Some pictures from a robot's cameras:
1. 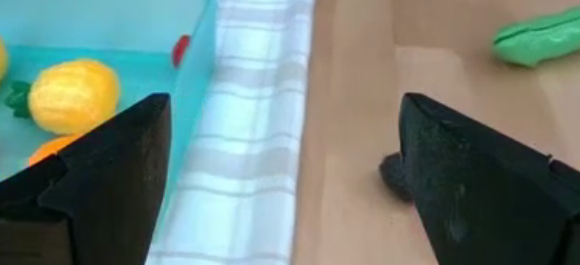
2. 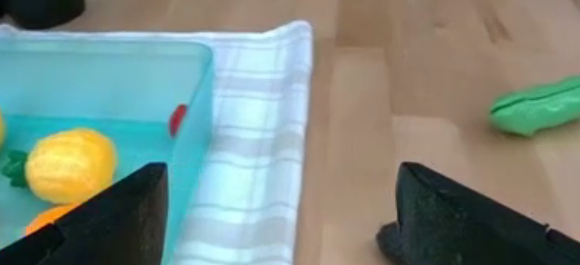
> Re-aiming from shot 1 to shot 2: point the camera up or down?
up
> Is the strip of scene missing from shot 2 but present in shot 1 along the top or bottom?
bottom
